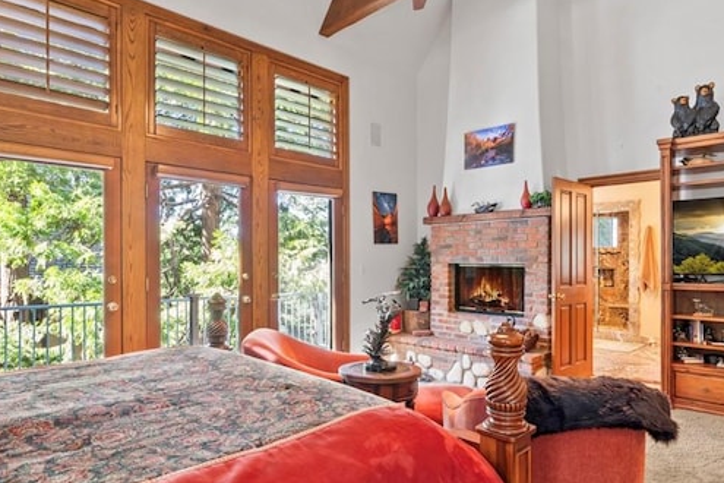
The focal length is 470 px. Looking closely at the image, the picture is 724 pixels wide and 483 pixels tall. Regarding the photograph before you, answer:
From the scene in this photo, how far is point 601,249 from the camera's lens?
7.40 metres

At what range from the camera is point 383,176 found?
5.83m

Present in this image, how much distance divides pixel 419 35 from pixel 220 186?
3270mm

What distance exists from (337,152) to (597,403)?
419cm

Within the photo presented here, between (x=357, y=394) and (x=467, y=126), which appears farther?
(x=467, y=126)

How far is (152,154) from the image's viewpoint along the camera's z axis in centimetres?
401

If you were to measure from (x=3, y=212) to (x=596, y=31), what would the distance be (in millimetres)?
5492

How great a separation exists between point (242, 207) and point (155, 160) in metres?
0.84

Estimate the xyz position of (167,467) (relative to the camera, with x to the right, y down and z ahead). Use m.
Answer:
(-0.43, 0.51, 1.08)

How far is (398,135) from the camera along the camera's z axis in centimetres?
605

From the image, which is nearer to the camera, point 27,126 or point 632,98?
point 27,126

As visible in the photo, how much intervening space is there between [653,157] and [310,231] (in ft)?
11.6

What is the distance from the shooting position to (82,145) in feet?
12.1

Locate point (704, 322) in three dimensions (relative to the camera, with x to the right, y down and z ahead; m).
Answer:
(2.98, 0.71, 3.87)

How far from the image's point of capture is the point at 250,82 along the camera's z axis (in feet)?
15.2

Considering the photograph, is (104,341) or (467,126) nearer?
(104,341)

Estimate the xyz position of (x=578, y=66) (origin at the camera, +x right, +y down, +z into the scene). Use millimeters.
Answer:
(2354, -1895, 5035)

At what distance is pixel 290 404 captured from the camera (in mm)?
1486

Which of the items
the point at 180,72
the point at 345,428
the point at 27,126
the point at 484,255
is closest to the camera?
the point at 345,428

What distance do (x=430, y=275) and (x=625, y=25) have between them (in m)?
3.36

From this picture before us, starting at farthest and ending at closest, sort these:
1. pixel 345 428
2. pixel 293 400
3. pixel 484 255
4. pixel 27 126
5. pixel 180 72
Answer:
pixel 484 255, pixel 180 72, pixel 27 126, pixel 293 400, pixel 345 428

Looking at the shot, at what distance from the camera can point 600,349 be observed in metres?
6.60

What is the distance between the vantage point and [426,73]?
6.28 m
